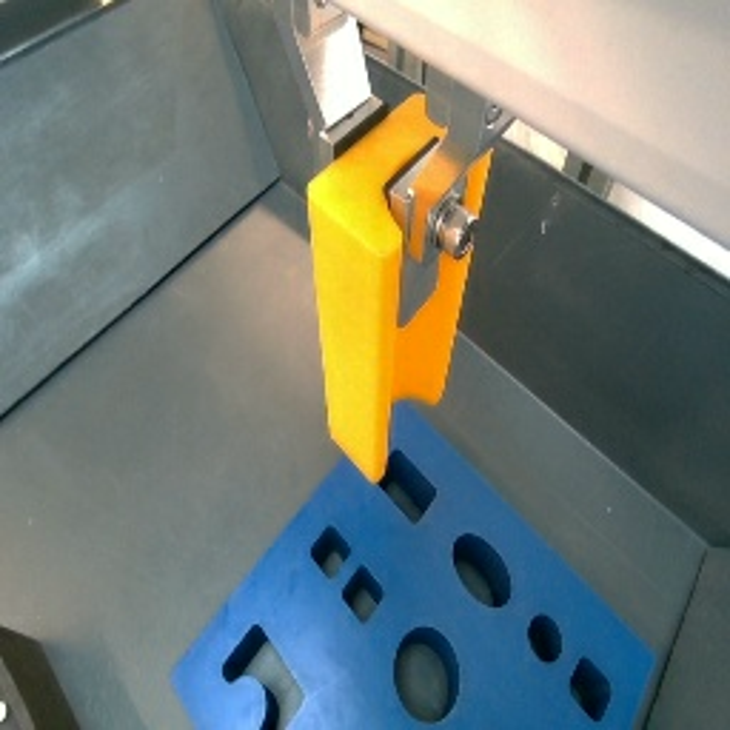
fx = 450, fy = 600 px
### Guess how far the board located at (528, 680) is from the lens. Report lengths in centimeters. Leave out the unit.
28.7

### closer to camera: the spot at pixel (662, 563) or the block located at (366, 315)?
block located at (366, 315)

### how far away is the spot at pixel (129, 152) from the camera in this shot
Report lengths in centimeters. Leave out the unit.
45.6

